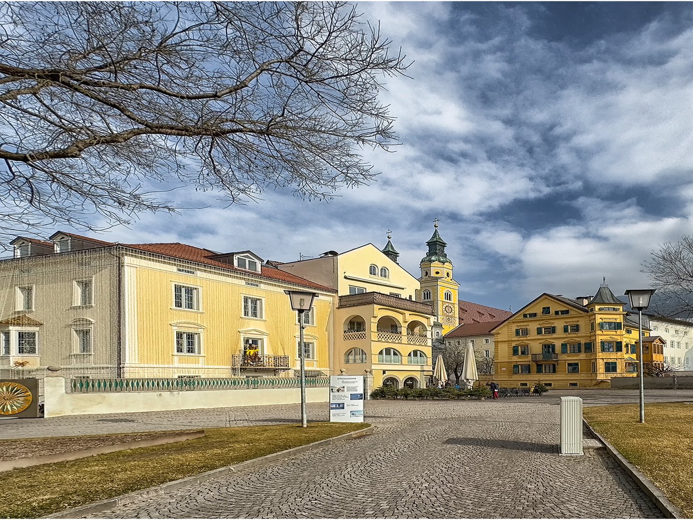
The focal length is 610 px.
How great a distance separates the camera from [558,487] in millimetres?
8127

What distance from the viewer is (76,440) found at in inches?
505

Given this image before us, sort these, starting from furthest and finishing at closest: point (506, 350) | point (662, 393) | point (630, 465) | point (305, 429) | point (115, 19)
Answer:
point (506, 350), point (662, 393), point (305, 429), point (630, 465), point (115, 19)

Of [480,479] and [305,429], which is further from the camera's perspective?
[305,429]

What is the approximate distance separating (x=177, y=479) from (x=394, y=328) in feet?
129

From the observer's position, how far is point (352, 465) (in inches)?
398

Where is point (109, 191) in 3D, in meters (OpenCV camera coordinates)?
(-3.36, -0.96, 8.65)

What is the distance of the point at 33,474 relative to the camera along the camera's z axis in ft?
29.0

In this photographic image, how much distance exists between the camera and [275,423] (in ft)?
61.0

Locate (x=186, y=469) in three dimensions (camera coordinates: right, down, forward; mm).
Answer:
(-2436, 3182, 9320)

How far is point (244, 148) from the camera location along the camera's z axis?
915cm

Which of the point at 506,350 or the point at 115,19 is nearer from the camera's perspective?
the point at 115,19

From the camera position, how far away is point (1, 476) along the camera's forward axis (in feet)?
28.8

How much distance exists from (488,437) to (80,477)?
904 cm

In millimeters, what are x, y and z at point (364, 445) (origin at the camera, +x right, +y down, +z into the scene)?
(384, 3956, 13120)

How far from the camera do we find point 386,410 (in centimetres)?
2612

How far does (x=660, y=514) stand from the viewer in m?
6.65

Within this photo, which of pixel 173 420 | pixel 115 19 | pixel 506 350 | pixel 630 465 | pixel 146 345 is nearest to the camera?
pixel 115 19

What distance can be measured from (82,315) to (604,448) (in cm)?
2459

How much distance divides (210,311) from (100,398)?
11014 millimetres

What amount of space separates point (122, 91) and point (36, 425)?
13.4 m

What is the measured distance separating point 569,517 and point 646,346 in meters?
73.4

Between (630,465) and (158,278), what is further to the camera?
(158,278)
